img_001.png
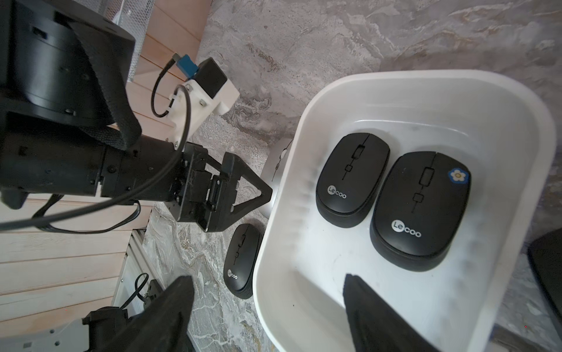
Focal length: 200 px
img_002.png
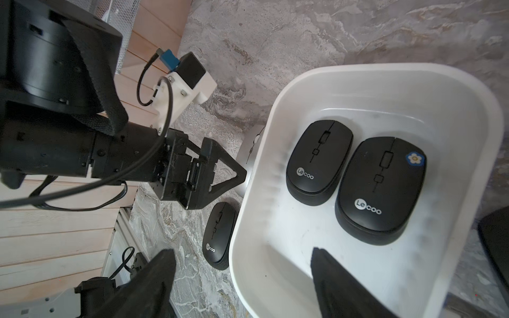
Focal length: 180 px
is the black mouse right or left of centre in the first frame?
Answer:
right
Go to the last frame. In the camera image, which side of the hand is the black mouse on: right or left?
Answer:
right
